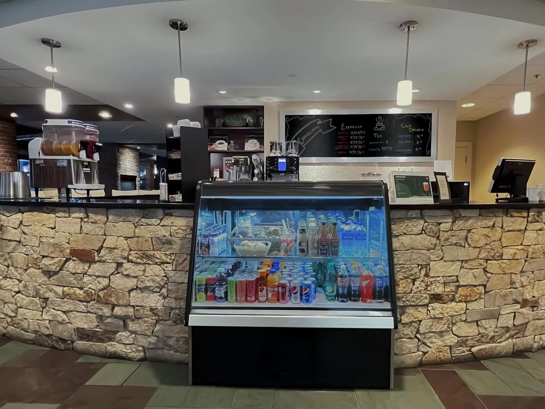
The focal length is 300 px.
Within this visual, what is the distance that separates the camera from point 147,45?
2645 mm

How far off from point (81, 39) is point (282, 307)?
2685mm

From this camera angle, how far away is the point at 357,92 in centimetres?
411

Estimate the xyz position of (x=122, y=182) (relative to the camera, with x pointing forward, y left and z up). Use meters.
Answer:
(9.08, 4.51, 0.67)

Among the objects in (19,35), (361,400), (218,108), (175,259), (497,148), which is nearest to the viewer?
(361,400)

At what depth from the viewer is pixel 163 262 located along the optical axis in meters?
2.12

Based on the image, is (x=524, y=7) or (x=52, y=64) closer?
(x=524, y=7)

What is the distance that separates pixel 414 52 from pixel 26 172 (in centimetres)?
394

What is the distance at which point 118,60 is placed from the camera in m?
2.94

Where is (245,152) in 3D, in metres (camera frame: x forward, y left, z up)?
(4.76, 0.42, 0.82)

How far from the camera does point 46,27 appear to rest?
2352mm

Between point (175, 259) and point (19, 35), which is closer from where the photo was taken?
point (175, 259)

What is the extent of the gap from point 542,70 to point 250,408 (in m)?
4.79

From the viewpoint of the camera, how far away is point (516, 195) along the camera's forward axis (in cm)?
281

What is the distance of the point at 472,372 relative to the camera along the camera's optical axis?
203 cm

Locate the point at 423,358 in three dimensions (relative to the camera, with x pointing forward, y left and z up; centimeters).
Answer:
(211, -105, -107)

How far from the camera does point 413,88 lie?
13.1 ft

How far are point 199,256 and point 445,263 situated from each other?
167 centimetres

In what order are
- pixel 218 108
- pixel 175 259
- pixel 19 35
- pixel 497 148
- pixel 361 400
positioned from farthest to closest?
1. pixel 497 148
2. pixel 218 108
3. pixel 19 35
4. pixel 175 259
5. pixel 361 400

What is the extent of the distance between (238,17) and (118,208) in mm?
1646

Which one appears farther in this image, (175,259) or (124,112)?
(124,112)

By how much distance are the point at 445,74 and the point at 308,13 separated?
2.06 metres

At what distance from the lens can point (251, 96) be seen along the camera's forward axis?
4.27 m
